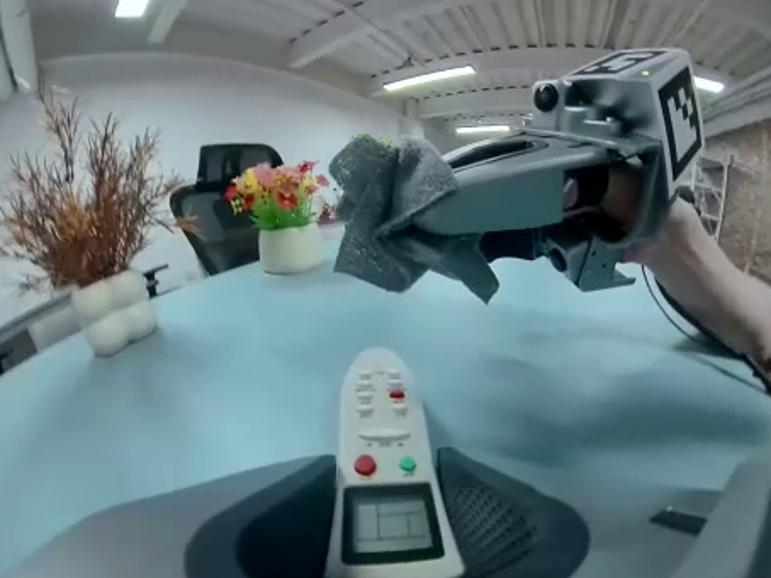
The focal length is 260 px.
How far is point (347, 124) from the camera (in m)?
3.510
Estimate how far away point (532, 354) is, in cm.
19.1
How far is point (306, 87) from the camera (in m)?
2.781
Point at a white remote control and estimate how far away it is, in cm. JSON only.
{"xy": [393, 541], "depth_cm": 8.0}
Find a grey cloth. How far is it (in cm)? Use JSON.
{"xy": [388, 181], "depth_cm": 10.2}
